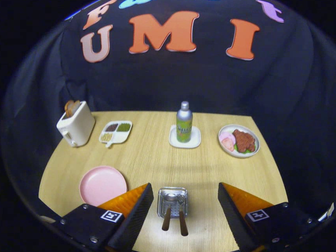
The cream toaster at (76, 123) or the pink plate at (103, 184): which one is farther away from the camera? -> The cream toaster.
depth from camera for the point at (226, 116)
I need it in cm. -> 68.4 centimetres.
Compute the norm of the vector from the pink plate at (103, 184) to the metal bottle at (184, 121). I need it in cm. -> 40.6 centimetres.
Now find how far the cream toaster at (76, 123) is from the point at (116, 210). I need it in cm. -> 57.0 centimetres.
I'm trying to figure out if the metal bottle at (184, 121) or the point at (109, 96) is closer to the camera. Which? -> The metal bottle at (184, 121).
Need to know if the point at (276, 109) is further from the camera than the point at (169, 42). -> Yes.
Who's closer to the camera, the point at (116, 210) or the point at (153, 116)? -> The point at (116, 210).
